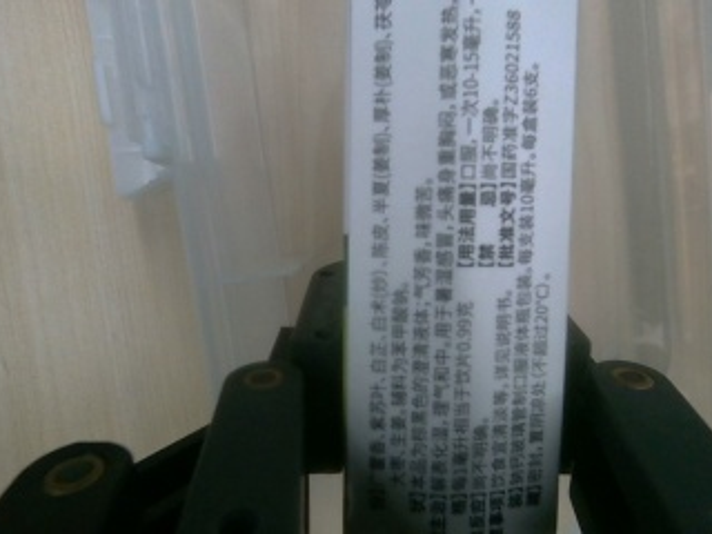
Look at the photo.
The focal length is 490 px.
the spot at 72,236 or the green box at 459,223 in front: the green box at 459,223
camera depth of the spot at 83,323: 21.6cm
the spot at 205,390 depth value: 22.2cm
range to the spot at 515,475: 6.8cm
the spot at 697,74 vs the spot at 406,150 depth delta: 15.1cm
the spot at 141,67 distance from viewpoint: 20.4cm
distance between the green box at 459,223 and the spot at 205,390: 18.8cm
